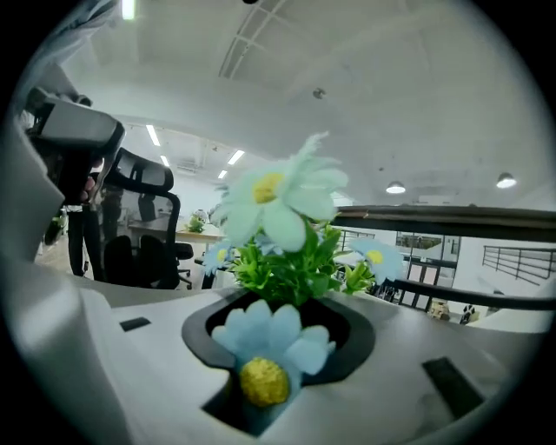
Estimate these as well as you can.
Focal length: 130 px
Please report the distance between the lens and pixel <356, 145>. Give it in meters.
Answer: The scene depth at pixel <356, 145> is 3.20 meters.
Which object, pixel <190, 157> or pixel <392, 185>, has more distance to the camera?
Answer: Of pixel <190, 157> and pixel <392, 185>, the one with the larger depth is pixel <190, 157>.
Compute the depth of pixel <379, 176> in camera coordinates. Give it in meters.
Answer: Pixel <379, 176> has a depth from the camera of 4.36 meters.
